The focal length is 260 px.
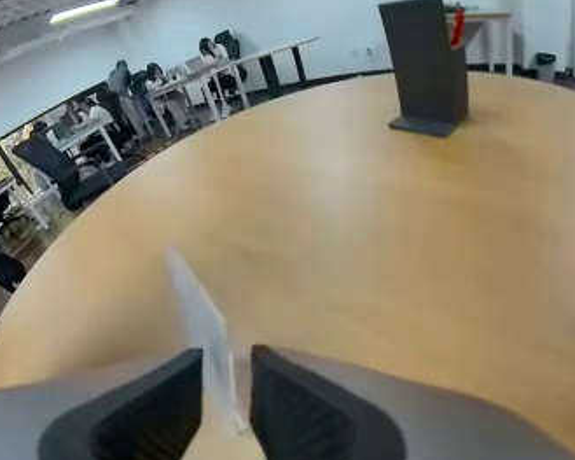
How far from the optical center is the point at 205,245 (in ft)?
0.85

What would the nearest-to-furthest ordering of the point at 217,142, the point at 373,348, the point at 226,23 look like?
1. the point at 373,348
2. the point at 217,142
3. the point at 226,23

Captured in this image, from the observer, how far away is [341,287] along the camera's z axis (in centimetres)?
18.8

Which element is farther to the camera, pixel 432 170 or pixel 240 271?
pixel 432 170

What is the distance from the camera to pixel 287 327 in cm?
17.2

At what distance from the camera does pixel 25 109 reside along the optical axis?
9.506ft

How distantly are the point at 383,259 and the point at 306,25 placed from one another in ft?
13.44

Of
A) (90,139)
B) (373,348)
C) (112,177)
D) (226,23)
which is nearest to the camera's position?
(373,348)

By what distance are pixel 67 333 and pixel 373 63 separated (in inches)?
160.61

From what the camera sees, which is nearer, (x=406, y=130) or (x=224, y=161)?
(x=406, y=130)

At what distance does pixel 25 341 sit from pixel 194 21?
16.756 ft

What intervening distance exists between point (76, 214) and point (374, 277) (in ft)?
11.56

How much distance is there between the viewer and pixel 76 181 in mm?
1559

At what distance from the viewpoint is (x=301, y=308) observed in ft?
0.60

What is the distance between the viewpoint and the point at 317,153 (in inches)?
13.96

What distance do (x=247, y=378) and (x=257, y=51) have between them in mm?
4554

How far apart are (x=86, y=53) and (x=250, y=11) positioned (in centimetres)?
342.9

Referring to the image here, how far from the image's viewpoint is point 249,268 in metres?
0.22

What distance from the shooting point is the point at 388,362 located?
0.14m

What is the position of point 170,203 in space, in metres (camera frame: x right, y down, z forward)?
(-0.168, -0.038, 0.352)

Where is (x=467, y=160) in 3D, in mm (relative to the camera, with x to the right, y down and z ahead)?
(197, -71, 264)

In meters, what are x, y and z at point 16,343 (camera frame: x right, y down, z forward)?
(-0.298, 0.140, 0.188)

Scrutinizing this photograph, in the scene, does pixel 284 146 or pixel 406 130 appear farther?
pixel 284 146
